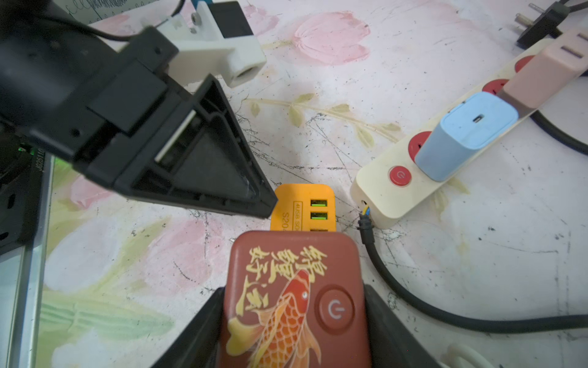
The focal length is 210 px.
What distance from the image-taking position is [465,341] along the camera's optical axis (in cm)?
14.1

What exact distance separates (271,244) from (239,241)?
1.4 cm

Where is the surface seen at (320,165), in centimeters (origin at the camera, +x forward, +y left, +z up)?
(20.5, -3.0, 1.4)

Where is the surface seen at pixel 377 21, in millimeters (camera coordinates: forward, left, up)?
(292, -123, 210)

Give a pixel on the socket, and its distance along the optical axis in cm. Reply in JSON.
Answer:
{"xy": [295, 194], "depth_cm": 16.1}

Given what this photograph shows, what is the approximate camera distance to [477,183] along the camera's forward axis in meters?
0.186

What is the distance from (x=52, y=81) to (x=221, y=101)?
0.069 metres

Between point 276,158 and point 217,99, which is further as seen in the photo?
point 276,158

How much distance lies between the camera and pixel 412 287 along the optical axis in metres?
0.157

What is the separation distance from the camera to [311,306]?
3.03 inches

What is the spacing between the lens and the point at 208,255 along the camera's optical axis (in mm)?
178

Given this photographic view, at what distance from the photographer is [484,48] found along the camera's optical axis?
0.255 meters

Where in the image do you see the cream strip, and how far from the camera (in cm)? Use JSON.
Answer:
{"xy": [375, 191], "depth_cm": 16.0}

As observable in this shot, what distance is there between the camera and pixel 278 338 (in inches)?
2.86

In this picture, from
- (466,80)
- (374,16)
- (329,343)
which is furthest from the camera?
(374,16)

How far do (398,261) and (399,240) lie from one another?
16 mm

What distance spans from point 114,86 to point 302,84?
20.6 centimetres

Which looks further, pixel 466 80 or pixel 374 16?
pixel 374 16

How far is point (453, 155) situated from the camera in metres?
0.132
